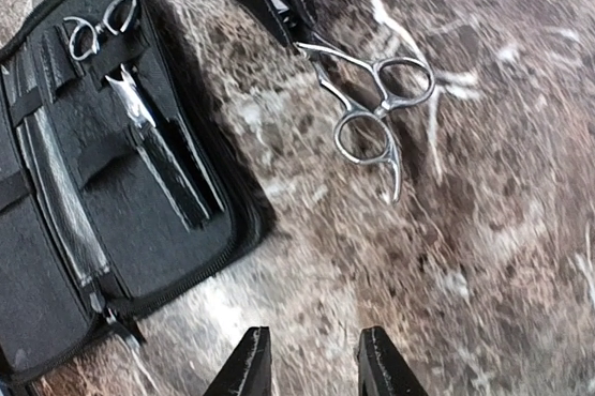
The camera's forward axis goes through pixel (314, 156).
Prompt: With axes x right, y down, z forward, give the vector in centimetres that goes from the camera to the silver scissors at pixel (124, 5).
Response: -11.5, -9.2, 19.0

